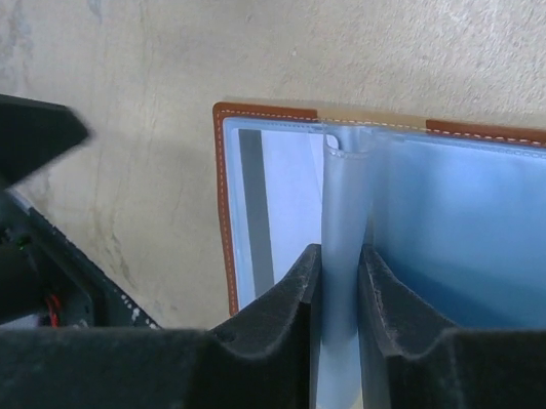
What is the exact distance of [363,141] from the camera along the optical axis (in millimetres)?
131

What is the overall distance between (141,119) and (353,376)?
174 mm

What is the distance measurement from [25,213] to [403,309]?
1.362 ft

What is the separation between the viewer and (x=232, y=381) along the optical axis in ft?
0.144

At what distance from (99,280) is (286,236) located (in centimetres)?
21.4

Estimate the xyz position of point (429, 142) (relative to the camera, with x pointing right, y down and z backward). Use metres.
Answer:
(0.043, -0.017, -0.119)

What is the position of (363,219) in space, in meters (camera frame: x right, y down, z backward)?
(0.028, 0.005, -0.134)

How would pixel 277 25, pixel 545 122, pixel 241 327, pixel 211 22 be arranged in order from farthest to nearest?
pixel 211 22, pixel 277 25, pixel 545 122, pixel 241 327

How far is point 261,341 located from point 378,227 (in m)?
0.076

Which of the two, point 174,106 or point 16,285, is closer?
point 174,106

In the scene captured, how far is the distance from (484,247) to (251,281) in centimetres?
10.6

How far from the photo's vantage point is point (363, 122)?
144 millimetres

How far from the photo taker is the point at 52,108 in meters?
0.158

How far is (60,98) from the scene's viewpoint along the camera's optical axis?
12.59 inches

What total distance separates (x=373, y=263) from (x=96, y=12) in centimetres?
21.8

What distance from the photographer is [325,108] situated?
15.5 cm

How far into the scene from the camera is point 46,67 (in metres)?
0.323

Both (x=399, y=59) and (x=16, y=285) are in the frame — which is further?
(x=16, y=285)

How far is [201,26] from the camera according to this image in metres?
0.194

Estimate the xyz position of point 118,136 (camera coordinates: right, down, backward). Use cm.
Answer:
(-8.7, -3.9, -27.2)

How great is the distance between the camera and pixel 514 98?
108mm

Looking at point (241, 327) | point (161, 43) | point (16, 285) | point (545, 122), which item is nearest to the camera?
point (241, 327)
